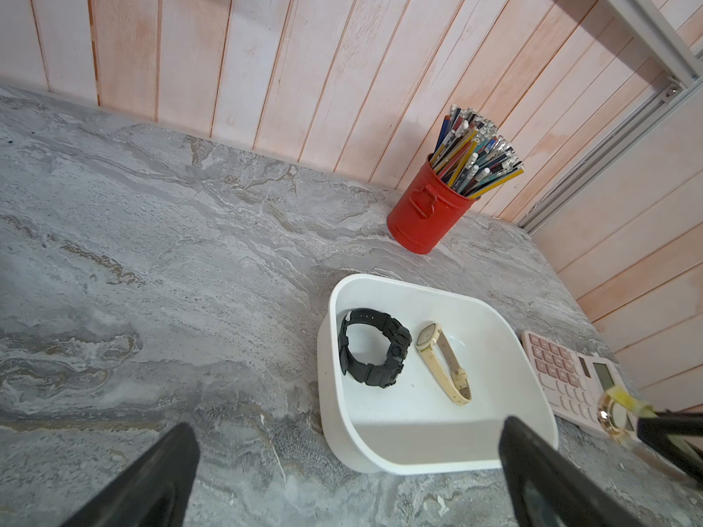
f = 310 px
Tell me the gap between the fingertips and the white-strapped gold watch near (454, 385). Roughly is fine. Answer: 12 inches
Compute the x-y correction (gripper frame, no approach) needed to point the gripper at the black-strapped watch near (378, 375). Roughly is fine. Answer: 1 inch to the right, then 5 inches down
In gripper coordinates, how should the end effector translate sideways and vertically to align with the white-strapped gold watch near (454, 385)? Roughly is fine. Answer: 5 inches to the right, then 7 inches down
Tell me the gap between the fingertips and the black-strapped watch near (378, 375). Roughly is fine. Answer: 8 inches
